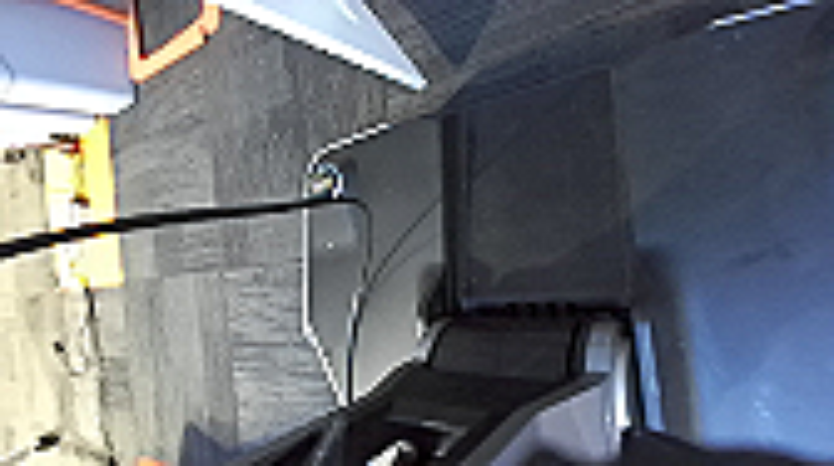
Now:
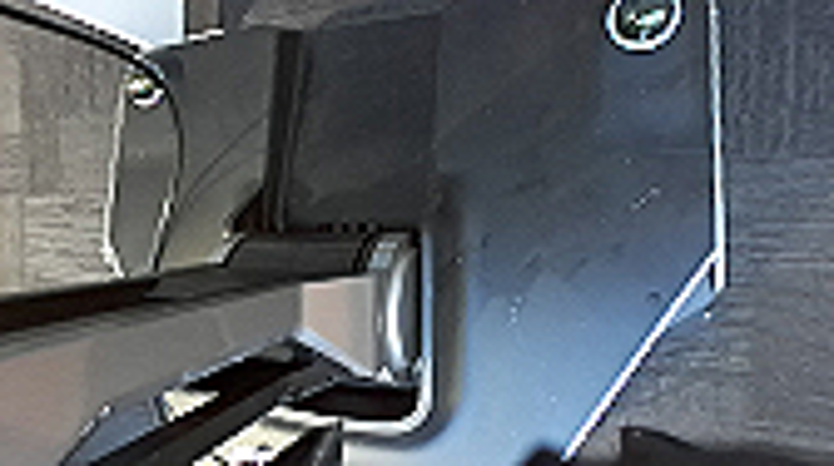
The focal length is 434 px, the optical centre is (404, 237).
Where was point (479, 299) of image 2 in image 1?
[713, 390]
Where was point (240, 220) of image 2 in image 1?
[431, 308]
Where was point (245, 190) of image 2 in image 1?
[429, 275]
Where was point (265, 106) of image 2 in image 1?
[437, 192]
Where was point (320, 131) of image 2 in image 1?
[492, 207]
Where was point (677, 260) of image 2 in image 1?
out of view
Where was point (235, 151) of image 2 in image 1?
[414, 237]
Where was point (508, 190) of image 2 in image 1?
[733, 262]
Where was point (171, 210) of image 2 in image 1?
[360, 301]
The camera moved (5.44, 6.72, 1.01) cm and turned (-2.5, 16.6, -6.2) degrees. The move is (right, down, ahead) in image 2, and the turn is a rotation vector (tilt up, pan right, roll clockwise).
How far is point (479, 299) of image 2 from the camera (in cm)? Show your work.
Same point in image 1: (713, 390)
Lens distortion: small
Without the rotation = (713, 390) rotated by (2.5, -16.6, 6.2) degrees = (536, 371)
Disparity in y = 371 - 299 = 72 px
Pixels from centre = 371 - 237 = 134 px
Depth = (focal length * move down - pixels from centre * move ahead) / disparity = (434 * 6.72 - 134 * 1.01) / 72 = (2916.48 - 135.34) / 72 = 2781.14 / 72 = 38.6 cm
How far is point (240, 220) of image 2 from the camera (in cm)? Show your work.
Same point in image 1: (431, 308)
Lens distortion: small
Without the rotation = (431, 308) rotated by (2.5, -16.6, 6.2) degrees = (297, 286)
Disparity in y = 286 - 220 = 66 px
Pixels from centre = 286 - 237 = 49 px
Depth = (focal length * move down - pixels from centre * move ahead) / disparity = (434 * 6.72 - 49 * 1.01) / 66 = (2916.48 - 49.49) / 66 = 2866.99 / 66 = 43.4 cm
